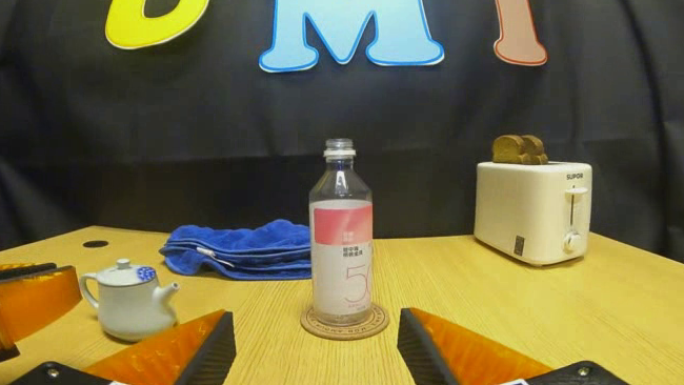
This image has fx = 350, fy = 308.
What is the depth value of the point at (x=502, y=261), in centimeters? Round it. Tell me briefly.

It's 51 cm away.

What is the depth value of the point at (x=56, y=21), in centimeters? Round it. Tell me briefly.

It's 62 cm away.

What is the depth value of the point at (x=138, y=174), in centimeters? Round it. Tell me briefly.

It's 68 cm away.

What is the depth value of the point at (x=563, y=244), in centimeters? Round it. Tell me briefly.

It's 43 cm away.

